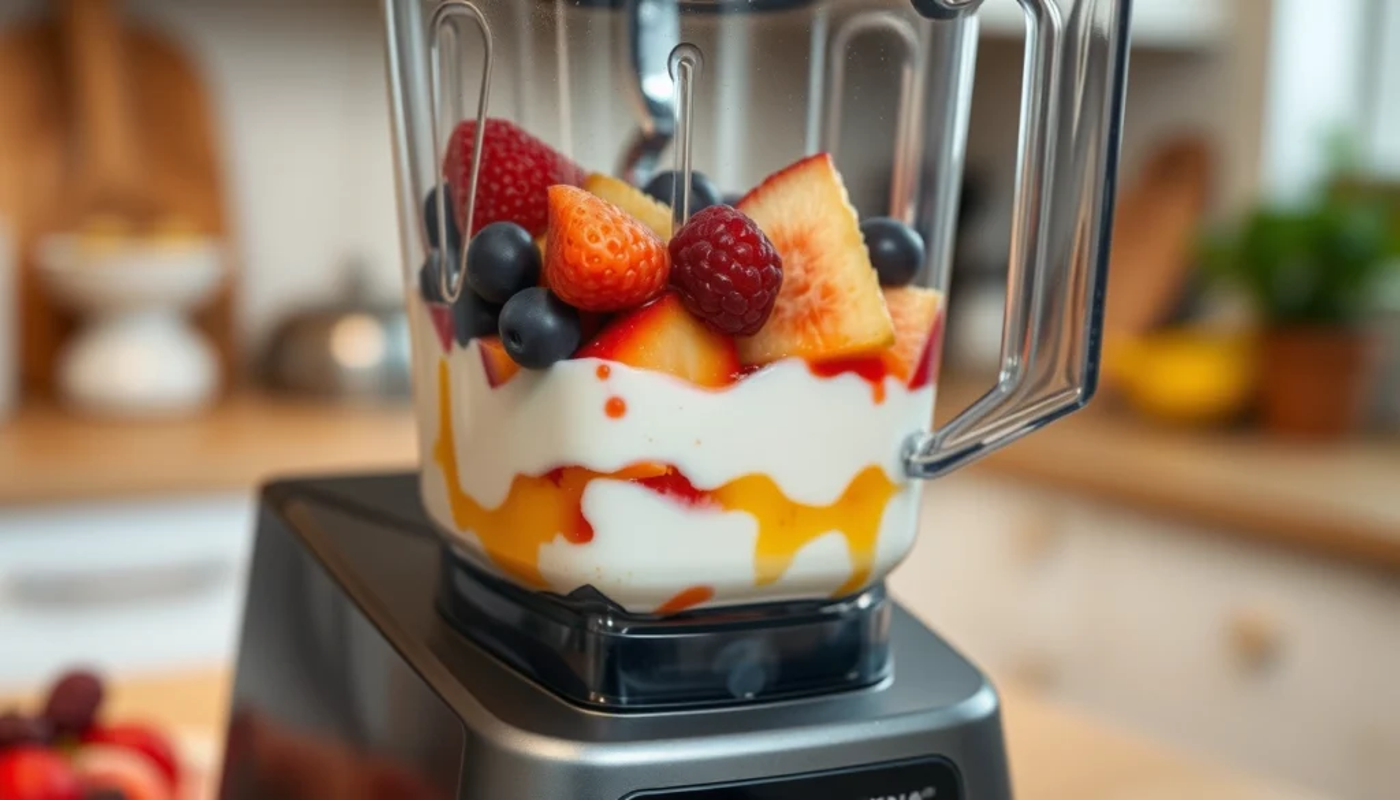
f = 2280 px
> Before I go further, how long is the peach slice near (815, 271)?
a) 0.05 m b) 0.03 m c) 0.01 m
a
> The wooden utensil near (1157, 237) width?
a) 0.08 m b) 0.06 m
b
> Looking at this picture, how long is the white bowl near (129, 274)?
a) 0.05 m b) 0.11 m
b
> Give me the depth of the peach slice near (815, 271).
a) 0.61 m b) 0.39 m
a
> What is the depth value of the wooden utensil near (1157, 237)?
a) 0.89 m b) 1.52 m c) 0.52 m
b
